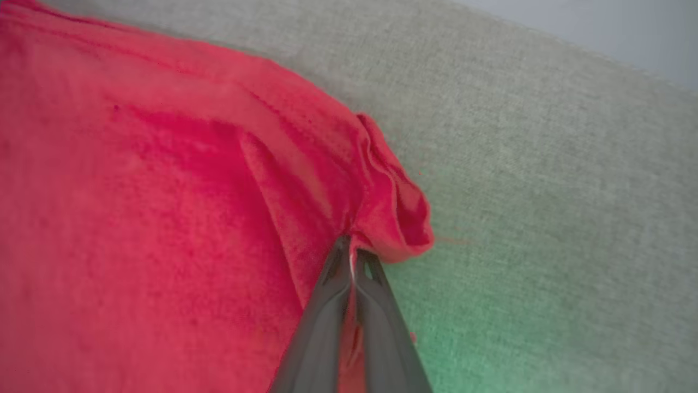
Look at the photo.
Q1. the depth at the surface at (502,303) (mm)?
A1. Looks like 114 millimetres.

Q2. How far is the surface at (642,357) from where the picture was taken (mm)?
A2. Close to 111 millimetres.

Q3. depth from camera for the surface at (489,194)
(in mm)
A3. It's 123 millimetres away.

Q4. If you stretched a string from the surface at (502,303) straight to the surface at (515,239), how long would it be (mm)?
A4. Estimated: 28 millimetres.

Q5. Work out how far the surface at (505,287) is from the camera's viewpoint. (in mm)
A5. Estimated at 114 millimetres.

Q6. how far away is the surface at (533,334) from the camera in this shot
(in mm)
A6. About 110 millimetres from the camera.

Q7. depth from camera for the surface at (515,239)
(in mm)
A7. Roughly 118 millimetres.

